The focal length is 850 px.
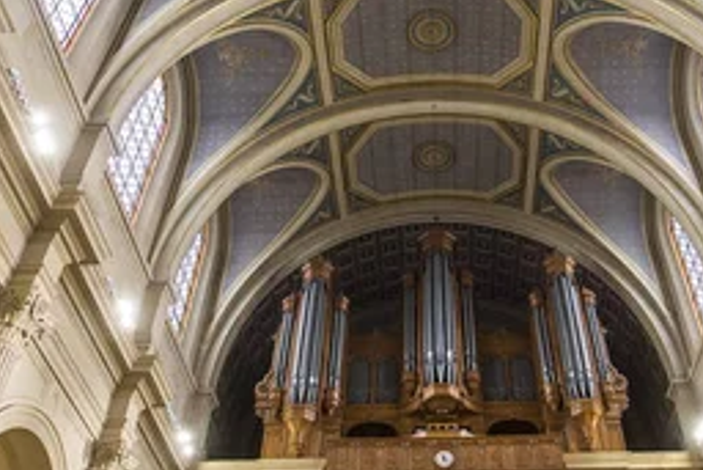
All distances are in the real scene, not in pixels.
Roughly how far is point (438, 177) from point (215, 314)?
20.0 feet

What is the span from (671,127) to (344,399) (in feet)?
32.3

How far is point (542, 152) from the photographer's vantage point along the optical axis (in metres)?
18.8

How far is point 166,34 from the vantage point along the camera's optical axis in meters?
13.3

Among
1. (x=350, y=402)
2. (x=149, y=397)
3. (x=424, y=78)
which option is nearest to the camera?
(x=149, y=397)

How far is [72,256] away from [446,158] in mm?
10518

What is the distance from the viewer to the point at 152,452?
15.6 metres

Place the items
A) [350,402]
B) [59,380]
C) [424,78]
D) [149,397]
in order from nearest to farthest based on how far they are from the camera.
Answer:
1. [59,380]
2. [149,397]
3. [424,78]
4. [350,402]

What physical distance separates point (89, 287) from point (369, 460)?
689 cm

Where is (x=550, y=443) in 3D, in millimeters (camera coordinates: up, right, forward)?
(-3875, 3782, 16233)

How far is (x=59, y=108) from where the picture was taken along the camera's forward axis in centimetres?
1143

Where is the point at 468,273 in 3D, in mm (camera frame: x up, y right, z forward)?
(-935, 3021, 21740)

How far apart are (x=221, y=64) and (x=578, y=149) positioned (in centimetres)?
779

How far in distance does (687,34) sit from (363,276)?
1225cm

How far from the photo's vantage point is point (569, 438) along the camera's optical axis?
17.4 m

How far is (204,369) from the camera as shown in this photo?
18.2 m

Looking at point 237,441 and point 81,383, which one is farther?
point 237,441

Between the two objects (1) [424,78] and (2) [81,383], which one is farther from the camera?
(1) [424,78]

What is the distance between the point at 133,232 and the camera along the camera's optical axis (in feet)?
47.3

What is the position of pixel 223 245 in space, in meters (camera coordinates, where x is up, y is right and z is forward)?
(-0.19, -2.84, 19.73)

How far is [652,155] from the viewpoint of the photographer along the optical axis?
1552cm

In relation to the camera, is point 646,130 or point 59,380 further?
point 646,130

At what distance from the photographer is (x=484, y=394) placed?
20384 mm
